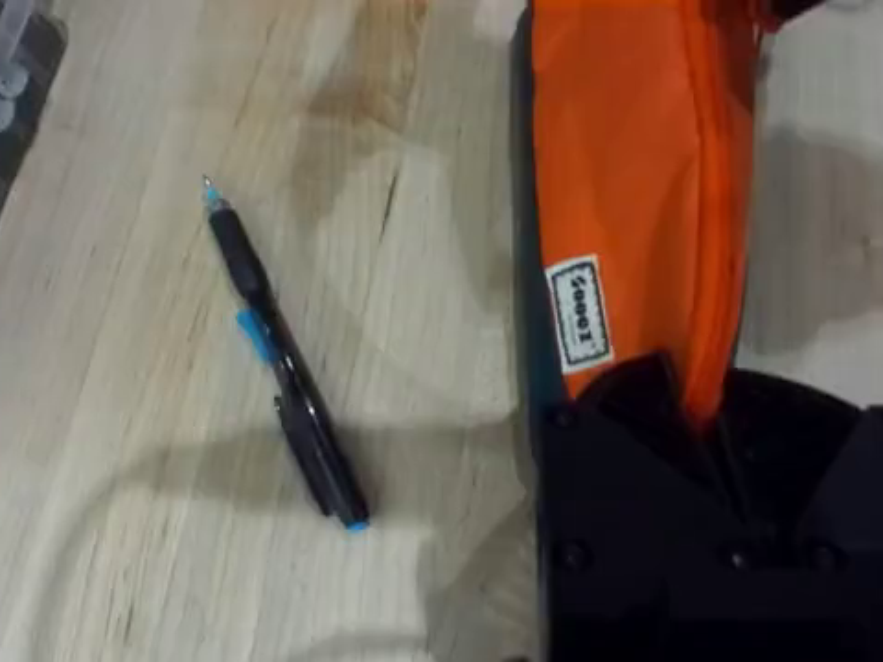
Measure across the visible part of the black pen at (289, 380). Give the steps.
Physical size ~ 14.7 cm
Opposite edges: (206, 177), (350, 529)
Apparent size = sqrt((350 - 206)**2 + (529 - 177)**2) = 380 px
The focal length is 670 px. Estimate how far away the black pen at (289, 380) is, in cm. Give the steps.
Distance = focal length * physical size / apparent size = 670 * 14.7 / 380 = 25.9 cm
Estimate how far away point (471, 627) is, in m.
0.23
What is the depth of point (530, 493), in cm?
24.9
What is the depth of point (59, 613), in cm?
21.6
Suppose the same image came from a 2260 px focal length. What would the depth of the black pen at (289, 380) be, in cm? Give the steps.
Distance = focal length * physical size / apparent size = 2260 * 14.7 / 380 = 87.4 cm
